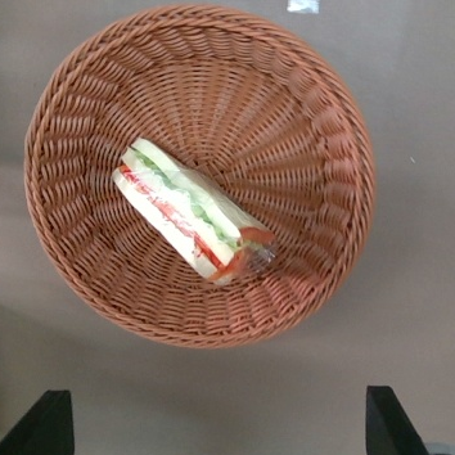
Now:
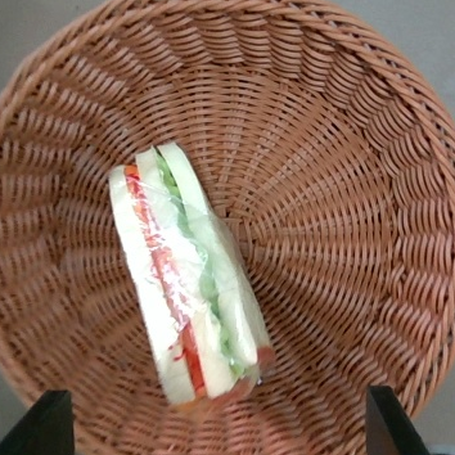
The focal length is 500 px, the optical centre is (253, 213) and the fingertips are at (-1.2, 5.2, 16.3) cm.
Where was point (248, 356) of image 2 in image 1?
[234, 234]
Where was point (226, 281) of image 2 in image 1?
[205, 201]
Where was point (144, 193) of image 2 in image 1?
[138, 177]
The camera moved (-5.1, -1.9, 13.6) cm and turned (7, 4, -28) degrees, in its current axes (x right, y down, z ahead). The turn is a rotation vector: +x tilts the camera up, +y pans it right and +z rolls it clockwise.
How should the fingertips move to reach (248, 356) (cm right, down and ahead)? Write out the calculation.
In image 1: (234, 234)
Lens distortion: small
Without the rotation = (234, 234) rotated by (-7, -4, 28) degrees = (177, 274)
Parallax in y = 274 − 356 = -82 px
Pixels from centre = 274 − 213 = 61 px
Depth = (focal length × move down − pixels from centre × move ahead) / parallax = (500 × (-1.9) − 61 × 13.6) / (-82) = (-950 − 829.6) / (-82) = -1779.6 / (-82) = 21.7 cm
Right of the camera = (x − centre x) × depth / focal length = (248 − 253) × 21.7 / 500 = -0.2 cm
Down from the camera = (y − centre y) × depth / focal length = (356 − 213) × 21.7 / 500 = 6.2 cm
From the fingertips = (right, down, depth) − fingertips = (-0.2, 6.2, 21.7) − (-1.2, 5.2, 16.3) = (1.0, 1.0, 5.4) cm
Between the fingers? no
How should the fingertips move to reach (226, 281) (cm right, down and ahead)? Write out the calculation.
In image 1: (205, 201)
Lens distortion: small
Without the rotation = (205, 201) rotated by (-7, -4, 28) degrees = (167, 230)
Parallax in x = 167 − 226 = -59 px
Pixels from centre = 167 − 253 = -86 px
Depth = (focal length × move right − pixels from centre × move ahead) / parallax = (500 × (-5.1) − (-86) × 13.6) / (-59) = (-2550 − (-1169.6)) / (-59) = -1380.4 / (-59) = 23.4 cm
Right of the camera = (x − centre x) × depth / focal length = (226 − 253) × 23.4 / 500 = -1.3 cm
Down from the camera = (y − centre y) × depth / focal length = (281 − 213) × 23.4 / 500 = 3.2 cm
From the fingertips = (right, down, depth) − fingertips = (-1.3, 3.2, 23.4) − (-1.2, 5.2, 16.3) = (-0.1, -2.0, 7.1) cm
Between the fingers? no
